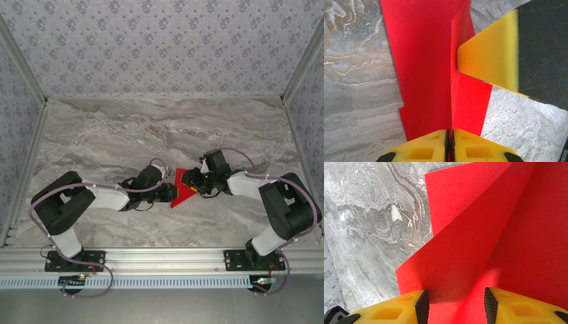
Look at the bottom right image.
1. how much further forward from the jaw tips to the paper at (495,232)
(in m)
0.007 m
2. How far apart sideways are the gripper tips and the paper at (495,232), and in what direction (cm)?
right by 2.0 cm
